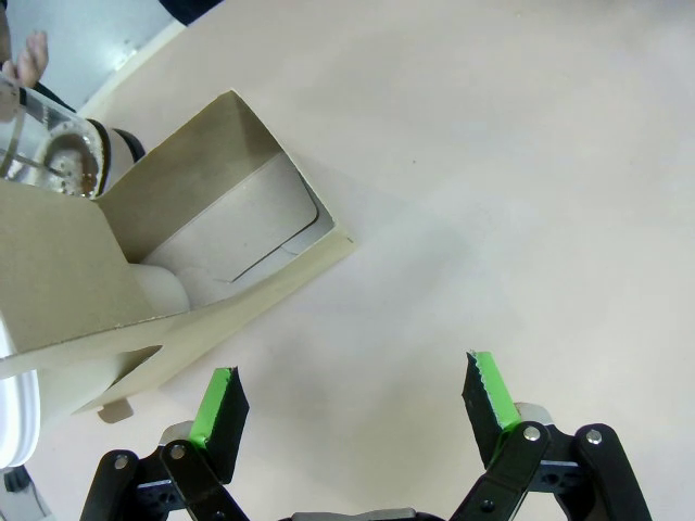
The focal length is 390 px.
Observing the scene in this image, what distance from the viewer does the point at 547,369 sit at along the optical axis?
22.0 cm

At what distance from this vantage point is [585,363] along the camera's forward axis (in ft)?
0.71

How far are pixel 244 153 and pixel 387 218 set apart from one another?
97 mm

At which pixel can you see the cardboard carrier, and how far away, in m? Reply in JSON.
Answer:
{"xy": [163, 251], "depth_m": 0.264}

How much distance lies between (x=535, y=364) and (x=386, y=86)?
0.21 m

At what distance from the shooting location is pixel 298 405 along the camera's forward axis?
24.3 cm

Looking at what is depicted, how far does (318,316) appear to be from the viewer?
0.24m

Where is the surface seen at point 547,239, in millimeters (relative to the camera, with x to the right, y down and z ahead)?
(126, -17, 226)

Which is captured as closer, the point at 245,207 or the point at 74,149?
the point at 74,149

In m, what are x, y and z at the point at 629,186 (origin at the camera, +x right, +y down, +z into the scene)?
(0.194, -0.055, 0.218)

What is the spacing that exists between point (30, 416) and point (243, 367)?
6.30 inches

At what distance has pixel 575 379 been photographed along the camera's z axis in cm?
21.7

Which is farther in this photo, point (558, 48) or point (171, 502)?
point (558, 48)

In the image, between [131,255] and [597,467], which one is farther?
[131,255]

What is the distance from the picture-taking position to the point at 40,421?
0.330ft

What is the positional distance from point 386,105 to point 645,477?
0.33 metres

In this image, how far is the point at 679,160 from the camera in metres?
0.21

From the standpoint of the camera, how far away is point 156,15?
1370mm
